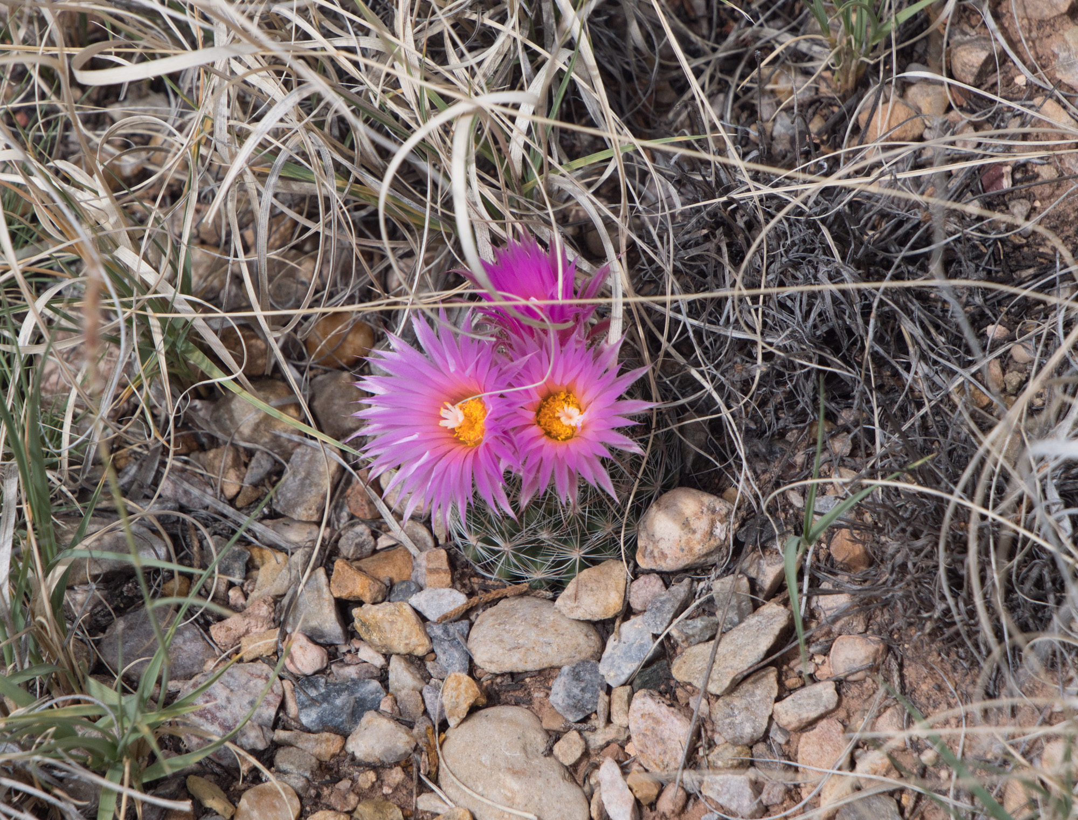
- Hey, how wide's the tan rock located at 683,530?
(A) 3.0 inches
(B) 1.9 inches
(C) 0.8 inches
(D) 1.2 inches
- (D) 1.2 inches
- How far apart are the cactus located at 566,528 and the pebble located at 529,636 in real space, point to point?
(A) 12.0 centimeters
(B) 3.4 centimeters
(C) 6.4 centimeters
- (B) 3.4 centimeters
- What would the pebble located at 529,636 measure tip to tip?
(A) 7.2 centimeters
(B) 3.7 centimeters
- (B) 3.7 centimeters
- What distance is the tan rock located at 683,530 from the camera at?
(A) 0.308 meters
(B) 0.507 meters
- (A) 0.308 meters
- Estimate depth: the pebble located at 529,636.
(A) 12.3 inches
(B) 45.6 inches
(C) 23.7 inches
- (A) 12.3 inches
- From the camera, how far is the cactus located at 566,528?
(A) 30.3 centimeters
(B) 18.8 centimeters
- (A) 30.3 centimeters
